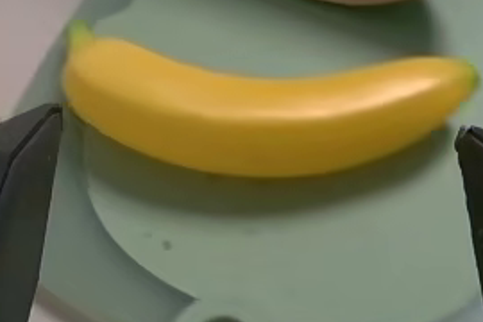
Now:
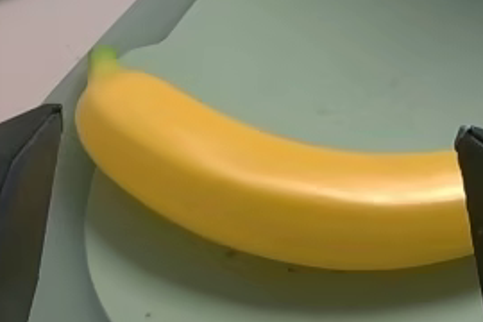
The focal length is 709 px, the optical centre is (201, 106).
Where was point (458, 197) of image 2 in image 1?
[388, 104]
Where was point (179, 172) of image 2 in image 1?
[156, 117]
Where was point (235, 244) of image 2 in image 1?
[210, 168]
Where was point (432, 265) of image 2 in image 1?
[373, 162]
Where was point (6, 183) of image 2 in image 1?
on the gripper
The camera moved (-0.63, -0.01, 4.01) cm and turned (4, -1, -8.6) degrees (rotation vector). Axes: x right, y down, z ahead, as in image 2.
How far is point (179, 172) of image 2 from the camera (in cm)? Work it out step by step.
In image 1: (156, 117)
Lens distortion: small
Corrected for the turn = (156, 117) rotated by (-4, 1, 8.6) degrees = (163, 160)
Shift in x = 163 - 179 = -16 px
Pixels from centre = 163 - 201 = -38 px
Depth = (focal length * move right - pixels from centre * move ahead) / shift = (709 * (-0.63) - (-38) * 4.01) / (-16) = (-446.67 - (-152.38)) / (-16) = -294.29 / (-16) = 18.4 cm
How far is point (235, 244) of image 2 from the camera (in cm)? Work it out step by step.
In image 1: (210, 168)
Lens distortion: small
Corrected for the turn = (210, 168) rotated by (-4, 1, 8.6) degrees = (209, 220)
Shift in x = 209 - 235 = -26 px
Pixels from centre = 209 - 201 = 8 px
Depth = (focal length * move right - pixels from centre * move ahead) / shift = (709 * (-0.63) - 8 * 4.01) / (-26) = (-446.67 - 32.08) / (-26) = -478.75 / (-26) = 18.4 cm
